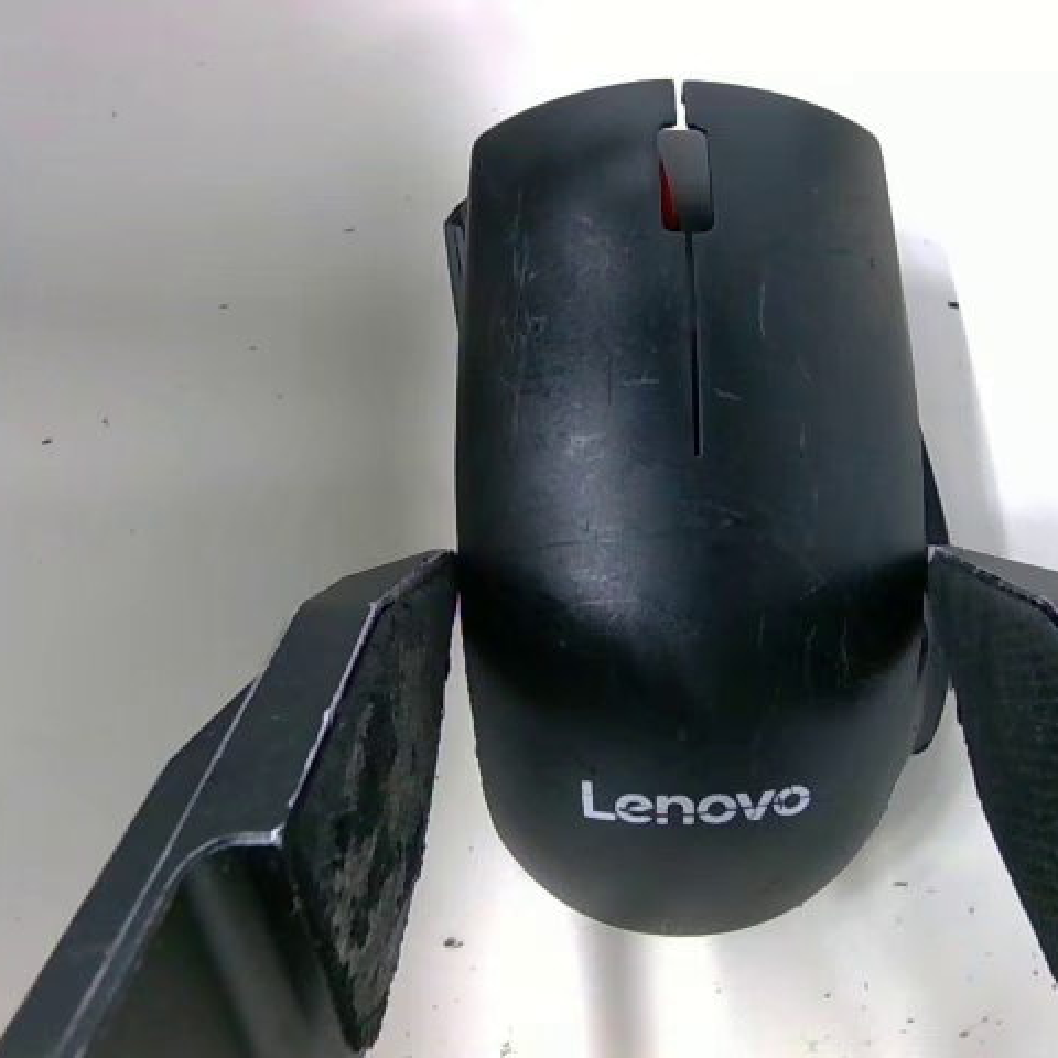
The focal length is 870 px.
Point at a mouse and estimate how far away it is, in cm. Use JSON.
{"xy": [697, 516], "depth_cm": 9.7}
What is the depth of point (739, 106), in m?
0.111
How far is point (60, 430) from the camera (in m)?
0.130
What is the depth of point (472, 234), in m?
0.119
